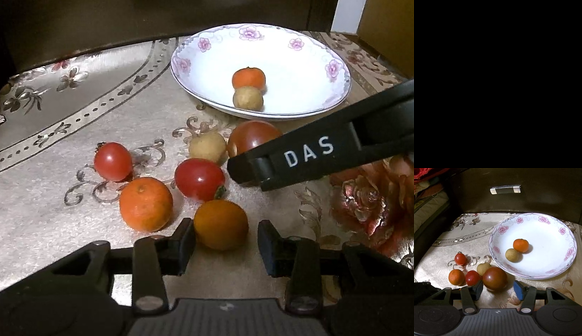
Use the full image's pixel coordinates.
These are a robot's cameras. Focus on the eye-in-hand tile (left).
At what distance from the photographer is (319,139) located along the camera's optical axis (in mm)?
86

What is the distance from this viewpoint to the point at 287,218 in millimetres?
171

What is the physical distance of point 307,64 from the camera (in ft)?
0.884

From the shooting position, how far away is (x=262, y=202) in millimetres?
180

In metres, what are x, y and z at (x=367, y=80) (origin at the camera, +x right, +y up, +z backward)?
(0.202, 0.112, -0.275)

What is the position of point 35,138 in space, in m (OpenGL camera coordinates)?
(-0.173, 0.029, -0.223)

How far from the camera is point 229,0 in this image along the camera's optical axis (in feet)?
0.968

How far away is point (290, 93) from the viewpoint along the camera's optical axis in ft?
0.805

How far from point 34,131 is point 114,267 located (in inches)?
8.45

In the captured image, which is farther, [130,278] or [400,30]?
[400,30]

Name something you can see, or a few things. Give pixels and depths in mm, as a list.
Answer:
- tan fruit (207, 147): 186 mm
- cherry tomato (113, 161): 178 mm
- red tomato (200, 179): 167 mm
- mandarin (145, 204): 152 mm
- small orange fruit (221, 225): 144 mm
- white flowered plate (295, 67): 272 mm

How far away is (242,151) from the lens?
0.173 meters

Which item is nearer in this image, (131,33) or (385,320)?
(385,320)

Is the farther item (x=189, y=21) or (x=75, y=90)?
(x=189, y=21)

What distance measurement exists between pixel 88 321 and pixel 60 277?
0.91 inches

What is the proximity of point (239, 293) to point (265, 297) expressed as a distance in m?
0.015

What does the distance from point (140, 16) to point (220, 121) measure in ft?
0.624

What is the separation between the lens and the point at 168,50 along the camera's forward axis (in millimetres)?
306
